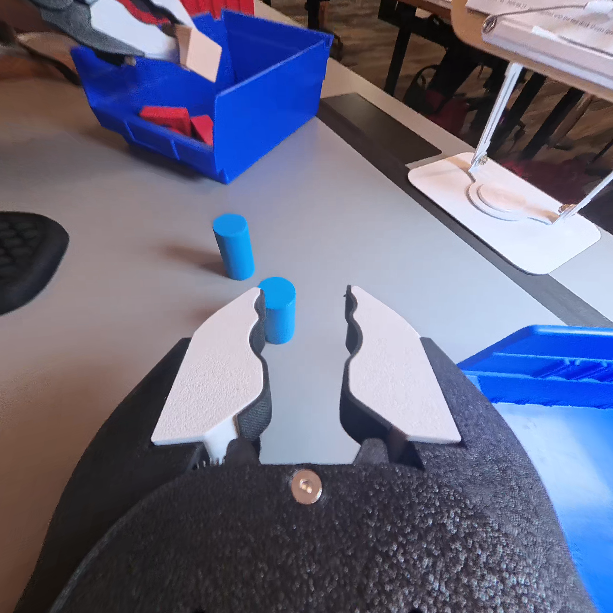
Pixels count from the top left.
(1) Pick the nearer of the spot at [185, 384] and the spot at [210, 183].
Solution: spot at [185, 384]
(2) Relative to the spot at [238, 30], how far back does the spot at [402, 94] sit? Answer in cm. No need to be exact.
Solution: 188
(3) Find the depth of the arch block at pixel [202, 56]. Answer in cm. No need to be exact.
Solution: 25
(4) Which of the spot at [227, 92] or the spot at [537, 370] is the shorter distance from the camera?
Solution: spot at [537, 370]
